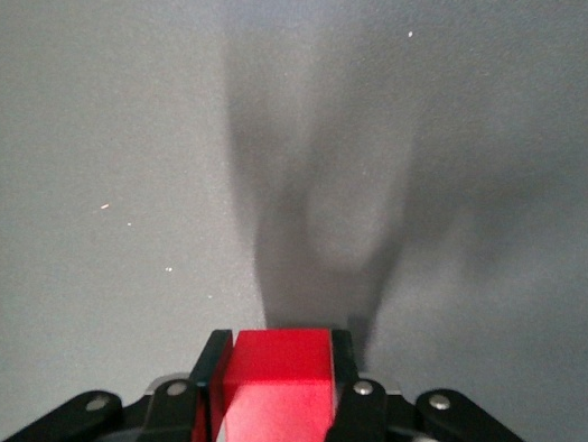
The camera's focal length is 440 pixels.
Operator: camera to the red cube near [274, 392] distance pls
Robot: Its depth is about 136 millimeters.
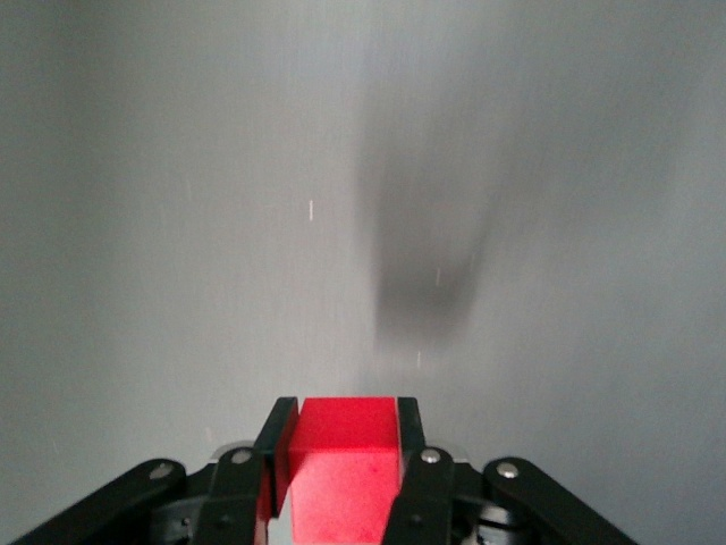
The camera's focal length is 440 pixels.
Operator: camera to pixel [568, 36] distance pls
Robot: Its depth is about 188 millimeters.
